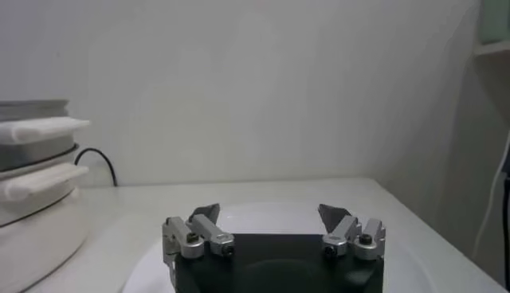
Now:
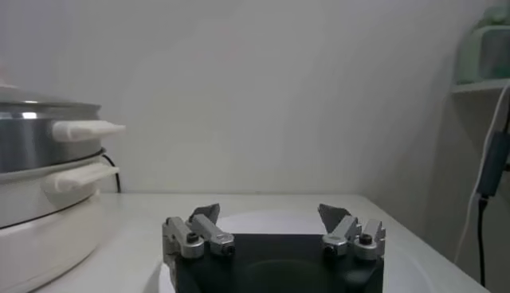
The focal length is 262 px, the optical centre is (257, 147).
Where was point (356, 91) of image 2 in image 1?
[360, 63]
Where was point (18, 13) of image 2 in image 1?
out of view
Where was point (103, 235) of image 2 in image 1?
[90, 234]
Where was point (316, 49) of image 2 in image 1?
[312, 18]
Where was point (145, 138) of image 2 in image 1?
[135, 128]
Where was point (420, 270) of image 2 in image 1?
[424, 274]
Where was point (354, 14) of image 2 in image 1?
out of view
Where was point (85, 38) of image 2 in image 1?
[62, 26]
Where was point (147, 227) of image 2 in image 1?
[135, 223]
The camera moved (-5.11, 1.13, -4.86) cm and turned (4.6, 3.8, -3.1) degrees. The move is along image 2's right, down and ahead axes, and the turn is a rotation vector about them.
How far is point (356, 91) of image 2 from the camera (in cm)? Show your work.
Match in image 1: (360, 63)
Lens distortion: small
With the camera's turn undone = (360, 63) rotated by (-4.6, -3.8, 3.1) degrees = (342, 92)
Shift in x = 342 - 356 = -14 px
Pixels from centre = 342 - 257 = 85 px
Depth = (focal length × move right - pixels from centre × move ahead) / shift = (262 × (-5.11) - 85 × (-4.86)) / (-14) = (-1338.82 - (-413.1)) / (-14) = -925.72 / (-14) = 66.1 cm
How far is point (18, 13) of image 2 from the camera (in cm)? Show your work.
Match in image 1: out of view, so can't triangulate
Estimated depth ≈ 61.0 cm
